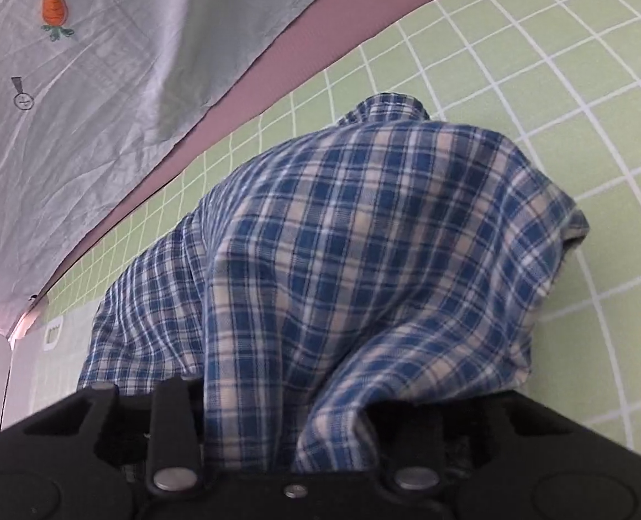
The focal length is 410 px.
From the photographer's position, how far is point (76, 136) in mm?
408

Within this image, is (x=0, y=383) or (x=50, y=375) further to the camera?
(x=0, y=383)

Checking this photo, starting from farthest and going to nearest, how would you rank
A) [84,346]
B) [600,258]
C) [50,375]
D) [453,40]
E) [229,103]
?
[50,375]
[84,346]
[229,103]
[453,40]
[600,258]

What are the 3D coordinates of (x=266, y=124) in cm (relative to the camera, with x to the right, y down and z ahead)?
(-4.8, -12.2, 35.7)

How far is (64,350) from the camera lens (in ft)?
1.609

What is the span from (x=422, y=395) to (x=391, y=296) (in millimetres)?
24

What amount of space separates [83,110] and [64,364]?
0.336 m

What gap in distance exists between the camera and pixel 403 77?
268 mm

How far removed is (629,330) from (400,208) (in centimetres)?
11.8

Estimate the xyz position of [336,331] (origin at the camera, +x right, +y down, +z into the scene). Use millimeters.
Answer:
(4, 16, 91)

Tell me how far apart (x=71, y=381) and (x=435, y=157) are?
51.7 centimetres

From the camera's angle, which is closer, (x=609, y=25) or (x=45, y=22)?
(x=609, y=25)

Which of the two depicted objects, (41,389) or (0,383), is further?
(0,383)

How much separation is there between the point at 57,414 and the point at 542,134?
22.8 cm

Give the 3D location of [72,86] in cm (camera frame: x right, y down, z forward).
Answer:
(-25.2, -17.9, 34.2)

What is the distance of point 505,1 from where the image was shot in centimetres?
23.3

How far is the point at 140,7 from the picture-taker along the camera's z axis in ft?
0.912

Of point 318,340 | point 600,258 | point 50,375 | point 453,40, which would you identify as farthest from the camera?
point 50,375

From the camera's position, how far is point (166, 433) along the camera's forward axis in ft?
0.222

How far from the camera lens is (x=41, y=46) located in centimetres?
28.9

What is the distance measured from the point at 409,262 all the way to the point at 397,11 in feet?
0.963

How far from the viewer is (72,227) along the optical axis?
540 mm

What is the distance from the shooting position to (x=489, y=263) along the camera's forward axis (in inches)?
3.61
